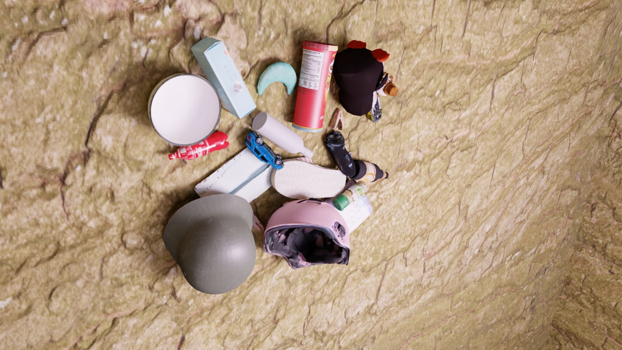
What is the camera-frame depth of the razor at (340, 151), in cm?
126.0
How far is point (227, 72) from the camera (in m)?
0.95
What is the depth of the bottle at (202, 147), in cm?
101.9
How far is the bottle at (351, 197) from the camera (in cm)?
130.4
